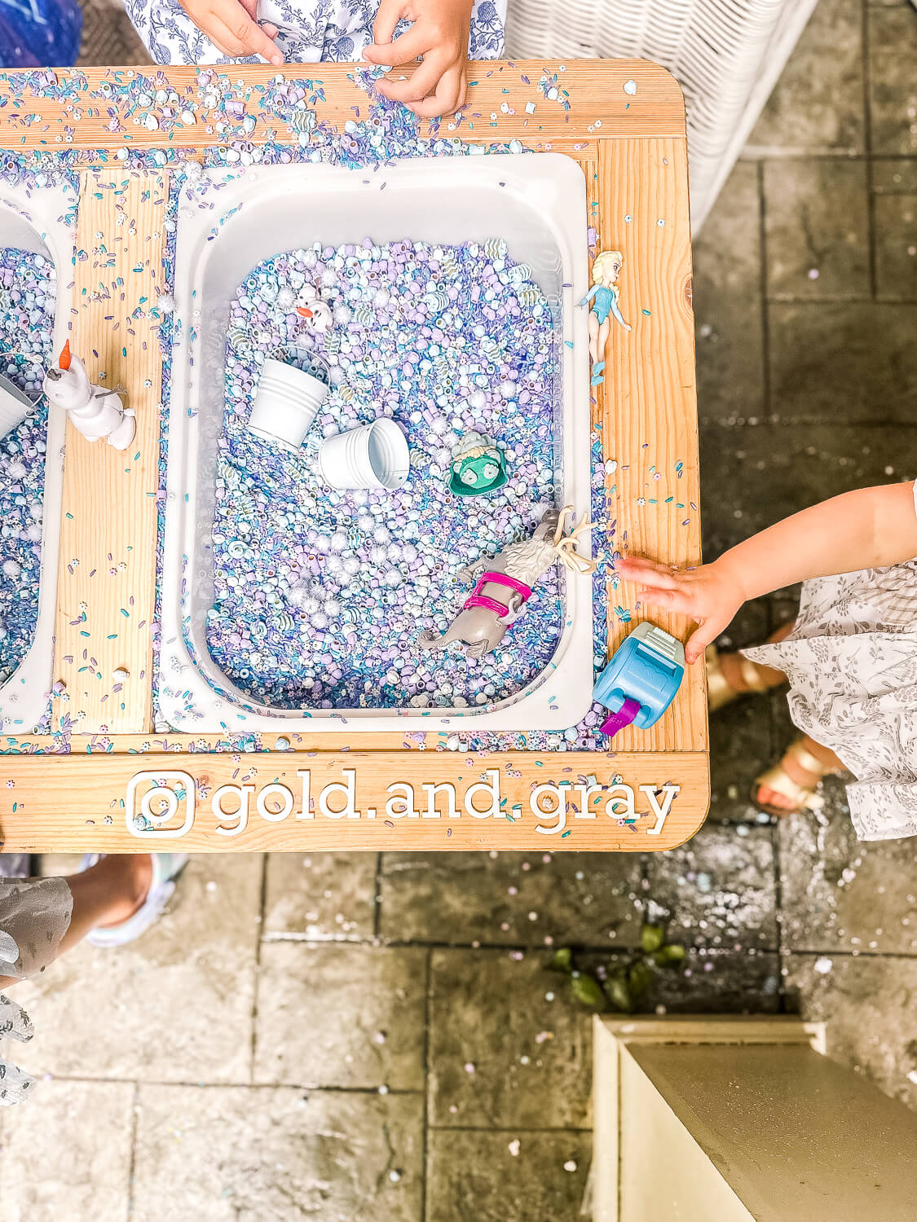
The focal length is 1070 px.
Q: The white plastic bin @ x=197, y=383 width?
(1) 1360 millimetres (2) 654 millimetres (3) 314 millimetres
A: (3)
Q: In the real world, how wide is the elsa doll?
(1) 10 millimetres (2) 29 millimetres (3) 49 millimetres (4) 17 millimetres
A: (2)
Q: The olaf figurine @ x=90, y=403 is how far from the camera?
(1) 1195 millimetres (2) 724 millimetres (3) 1972 millimetres (4) 3254 millimetres
A: (2)
